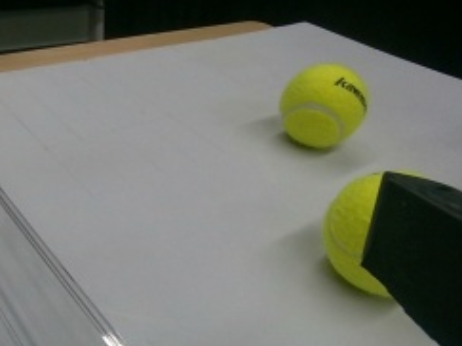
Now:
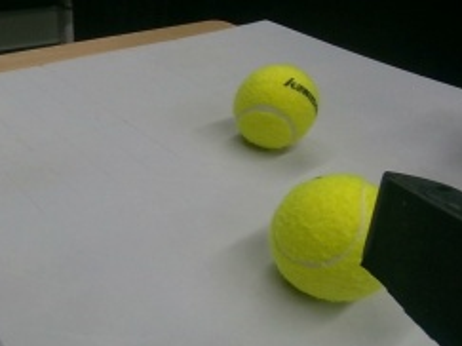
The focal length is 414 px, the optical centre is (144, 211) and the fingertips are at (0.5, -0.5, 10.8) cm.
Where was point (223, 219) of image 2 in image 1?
[271, 213]
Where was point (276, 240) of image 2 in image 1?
[331, 234]
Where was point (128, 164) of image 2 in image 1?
[175, 157]
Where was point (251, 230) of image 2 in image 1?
[301, 225]
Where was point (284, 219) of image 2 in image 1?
[341, 213]
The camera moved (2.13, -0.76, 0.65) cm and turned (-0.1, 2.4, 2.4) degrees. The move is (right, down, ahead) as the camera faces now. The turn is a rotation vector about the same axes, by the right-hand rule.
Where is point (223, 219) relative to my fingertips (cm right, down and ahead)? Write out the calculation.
Same point in image 1: (271, 213)
Lens distortion: small
Without the rotation = (271, 213) rotated by (0.1, -2.4, -2.4) degrees = (252, 207)
Shift in x = 252 − 223 = 29 px
Pixels from centre = 252 − 144 = 108 px
Depth = (focal length × move right − pixels from centre × move ahead) ÷ shift = (414 × 2.13 − 108 × 0.65) ÷ 29 = (881.82 − 70.2) ÷ 29 = 811.62 ÷ 29 = 28.0 cm
Right of the camera = (x − centre x) × depth ÷ focal length = (223 − 144) × 28.0 ÷ 414 = 5.3 cm
Down from the camera = (y − centre y) × depth ÷ focal length = (219 − 211) × 28.0 ÷ 414 = 0.5 cm
Offset = (right, down, depth) − fingertips = (5.3, 0.5, 28.0) − (0.5, -0.5, 10.8) = (4.8, 1.0, 17.2) cm
If I closed now, would that point be between the fingertips? no
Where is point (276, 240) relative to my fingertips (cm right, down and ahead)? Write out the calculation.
Same point in image 1: (331, 234)
Lens distortion: small
Without the rotation = (331, 234) rotated by (0.1, -2.4, -2.4) degrees = (311, 226)
Shift in x = 311 − 276 = 35 px
Pixels from centre = 311 − 144 = 167 px
Depth = (focal length × move right − pixels from centre × move ahead) ÷ shift = (414 × 2.13 − 167 × 0.65) ÷ 35 = (881.82 − 108.55) ÷ 35 = 773.27 ÷ 35 = 22.1 cm
Right of the camera = (x − centre x) × depth ÷ focal length = (276 − 144) × 22.1 ÷ 414 = 7.0 cm
Down from the camera = (y − centre y) × depth ÷ focal length = (240 − 211) × 22.1 ÷ 414 = 1.5 cm
Offset = (right, down, depth) − fingertips = (7.0, 1.5, 22.1) − (0.5, -0.5, 10.8) = (6.5, 2.0, 11.3) cm
If I closed now, would that point be between the fingertips? no
